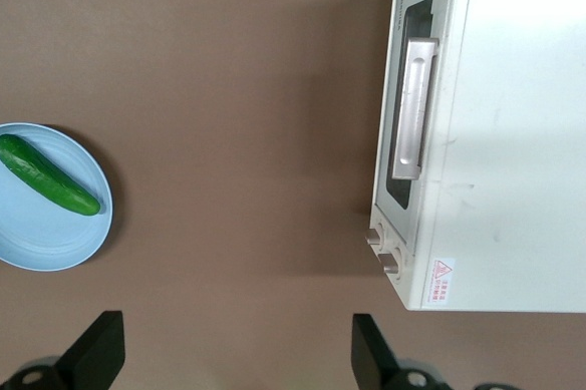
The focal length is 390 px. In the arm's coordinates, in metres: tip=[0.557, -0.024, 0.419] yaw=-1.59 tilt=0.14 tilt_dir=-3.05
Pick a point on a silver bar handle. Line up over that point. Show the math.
Silver bar handle: pixel (421, 49)
Spot straight below the gripper: (258, 140)
Error right in the image ≈ 0.154 m
Error up in the image ≈ 0.111 m
Image right, in the arm's axes = (cos(yaw), sin(yaw)) = (cos(-1.59), sin(-1.59)) = (-0.019, -1.000)
Image up, in the arm's axes = (-sin(yaw), cos(yaw)) = (1.000, -0.019)
Move = error right × image right + error up × image up = 0.154 × (-0.019, -1.000) + 0.111 × (1.000, -0.019) = (0.108, -0.156) m
Target = tip + move = (0.557, -0.024) + (0.108, -0.156) = (0.665, -0.180) m
Length of the move = √(0.108² + (-0.156)²) = 0.190 m
Lined up before the move (within 0.02 m)? 0.190 ≥ 0.02, so no
